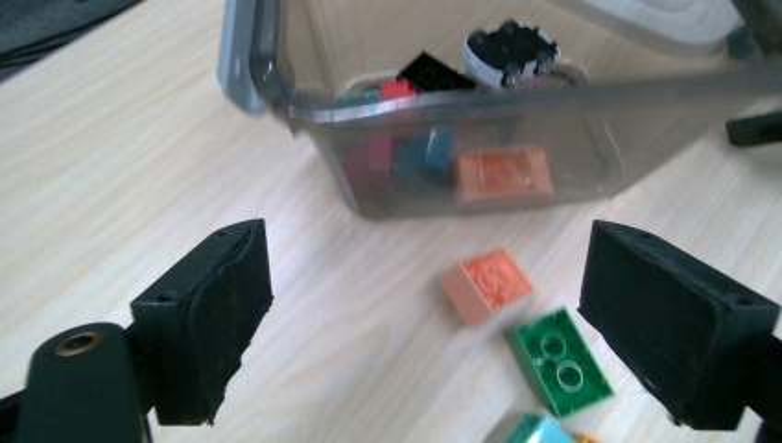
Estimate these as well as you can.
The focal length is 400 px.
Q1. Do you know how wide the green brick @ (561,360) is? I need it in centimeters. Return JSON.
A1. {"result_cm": 3.6}

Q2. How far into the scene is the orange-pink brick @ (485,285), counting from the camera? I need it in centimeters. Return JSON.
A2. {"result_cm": 22.7}

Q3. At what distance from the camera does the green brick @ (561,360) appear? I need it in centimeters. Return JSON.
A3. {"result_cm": 21.6}

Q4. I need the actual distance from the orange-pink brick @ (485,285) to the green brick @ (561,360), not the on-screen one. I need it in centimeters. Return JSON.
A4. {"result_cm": 5.6}

